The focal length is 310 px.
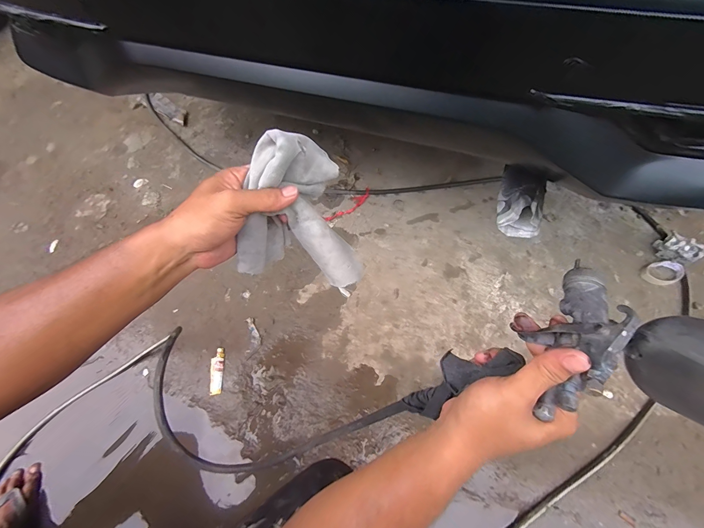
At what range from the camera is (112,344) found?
2.745 ft

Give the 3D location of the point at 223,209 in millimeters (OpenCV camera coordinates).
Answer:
(-118, -50, 286)

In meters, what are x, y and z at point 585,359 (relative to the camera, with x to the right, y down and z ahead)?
(0.171, 0.070, 0.229)

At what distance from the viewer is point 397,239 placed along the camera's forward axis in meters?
0.954

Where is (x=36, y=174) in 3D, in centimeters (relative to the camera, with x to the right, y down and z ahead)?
(-119.4, -34.1, 118.2)

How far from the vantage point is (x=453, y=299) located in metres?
0.842

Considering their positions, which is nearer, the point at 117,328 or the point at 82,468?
the point at 117,328

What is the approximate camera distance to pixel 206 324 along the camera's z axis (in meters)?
0.845

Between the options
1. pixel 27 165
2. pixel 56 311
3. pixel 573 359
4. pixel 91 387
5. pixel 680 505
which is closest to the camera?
pixel 573 359

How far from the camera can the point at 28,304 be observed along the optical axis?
26.8 centimetres

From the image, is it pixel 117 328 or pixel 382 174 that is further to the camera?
pixel 382 174

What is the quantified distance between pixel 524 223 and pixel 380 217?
18.42 inches

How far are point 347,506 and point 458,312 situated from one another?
61.0 cm

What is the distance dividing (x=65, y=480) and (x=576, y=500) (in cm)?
108.2

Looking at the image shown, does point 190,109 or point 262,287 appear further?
point 190,109

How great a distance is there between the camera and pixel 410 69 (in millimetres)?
755

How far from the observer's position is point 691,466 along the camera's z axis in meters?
0.659

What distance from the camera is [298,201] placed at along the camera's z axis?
12.75 inches

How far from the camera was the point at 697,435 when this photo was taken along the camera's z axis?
0.690 m

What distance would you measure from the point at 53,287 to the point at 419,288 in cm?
74.5

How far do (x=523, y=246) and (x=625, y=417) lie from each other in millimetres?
459

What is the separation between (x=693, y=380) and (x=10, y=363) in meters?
0.527

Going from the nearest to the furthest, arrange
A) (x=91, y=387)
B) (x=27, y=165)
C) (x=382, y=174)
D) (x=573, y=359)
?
(x=573, y=359) → (x=91, y=387) → (x=382, y=174) → (x=27, y=165)
